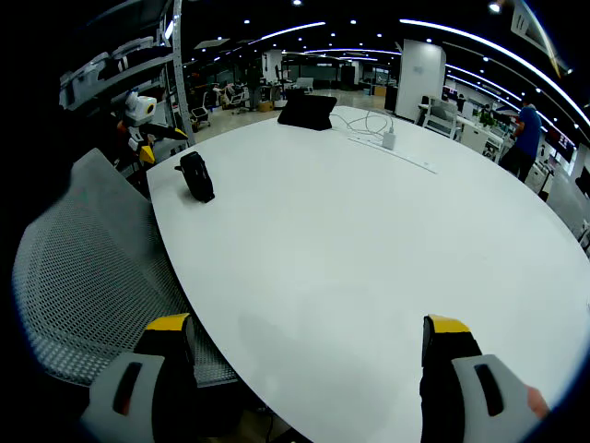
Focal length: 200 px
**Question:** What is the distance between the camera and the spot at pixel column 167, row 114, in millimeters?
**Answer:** 1150 mm

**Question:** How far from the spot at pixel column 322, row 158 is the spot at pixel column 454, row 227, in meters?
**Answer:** 0.345 m

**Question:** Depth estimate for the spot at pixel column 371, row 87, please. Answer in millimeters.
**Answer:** 4650 mm

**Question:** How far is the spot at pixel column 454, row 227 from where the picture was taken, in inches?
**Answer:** 11.4 in

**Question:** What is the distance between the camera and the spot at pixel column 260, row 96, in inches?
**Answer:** 154.9 in

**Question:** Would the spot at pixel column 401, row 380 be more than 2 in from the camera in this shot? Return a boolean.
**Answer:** true

